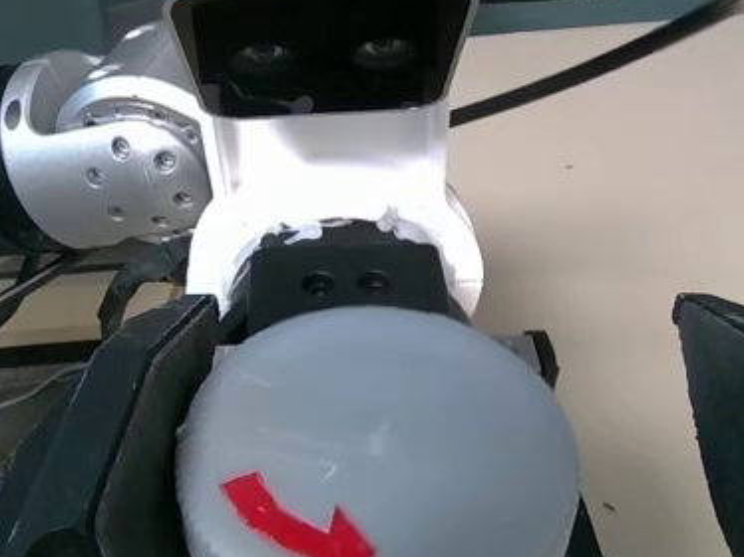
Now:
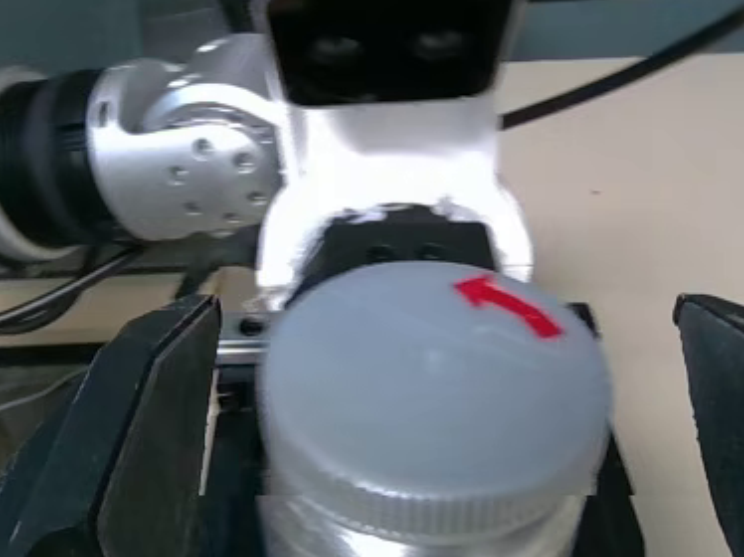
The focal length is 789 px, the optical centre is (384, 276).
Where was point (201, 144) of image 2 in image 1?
[118, 142]
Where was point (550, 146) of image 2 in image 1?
[523, 124]
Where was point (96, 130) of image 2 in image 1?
[7, 132]
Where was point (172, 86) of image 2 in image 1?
[89, 79]
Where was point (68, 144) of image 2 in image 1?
out of view
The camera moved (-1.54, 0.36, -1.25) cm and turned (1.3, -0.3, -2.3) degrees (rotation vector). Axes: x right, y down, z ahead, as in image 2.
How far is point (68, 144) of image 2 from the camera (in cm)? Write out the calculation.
In image 1: out of view, so can't triangulate
Depth ~ 24.0 cm
